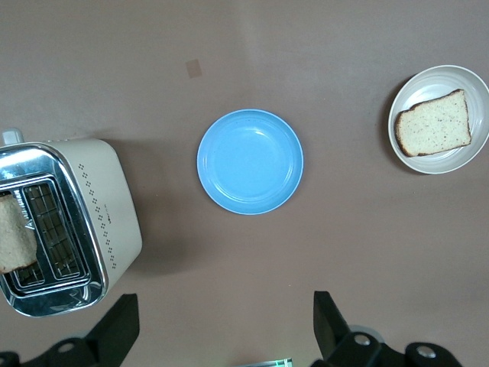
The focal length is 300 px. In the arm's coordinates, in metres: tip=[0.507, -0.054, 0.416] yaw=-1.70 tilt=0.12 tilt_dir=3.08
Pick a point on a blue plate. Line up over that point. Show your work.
Blue plate: at (250, 158)
Going straight down, the gripper lands at: (239, 174)
Offset right in the picture ~ 0.020 m
Offset up in the picture ~ 0.030 m
Picture right, in the arm's axes = (cos(yaw), sin(yaw)) = (cos(-1.70), sin(-1.70)) = (-0.129, -0.992)
Picture up, in the arm's axes = (-sin(yaw), cos(yaw)) = (0.992, -0.129)
Move = offset right * picture right + offset up * picture up = 0.020 * (-0.129, -0.992) + 0.030 * (0.992, -0.129) = (0.027, -0.024) m
New position = tip + move = (0.507, -0.054) + (0.027, -0.024) = (0.534, -0.078) m
Distance to move = sqrt(0.027**2 + (-0.024)**2) = 0.036 m
Lined up already (within 0.02 m)? 0.036 >= 0.02, so no
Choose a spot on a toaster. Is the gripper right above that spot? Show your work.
Toaster: at (66, 183)
Going straight down, the gripper lands at: (239, 174)
Offset right in the picture ~ -0.229 m
Offset up in the picture ~ 0.023 m (as if seen from straight overhead; perspective puts the point's pixel below the landing spot)
Picture right, in the arm's axes = (cos(yaw), sin(yaw)) = (cos(-1.70), sin(-1.70)) = (-0.129, -0.992)
Picture up, in the arm's axes = (-sin(yaw), cos(yaw)) = (0.992, -0.129)
Move = offset right * picture right + offset up * picture up = -0.229 * (-0.129, -0.992) + 0.023 * (0.992, -0.129) = (0.052, 0.224) m
New position = tip + move = (0.507, -0.054) + (0.052, 0.224) = (0.559, 0.170) m
Distance to move = sqrt(0.052**2 + 0.224**2) = 0.230 m
Lined up (within 0.02 m)? 0.230 >= 0.02, so no
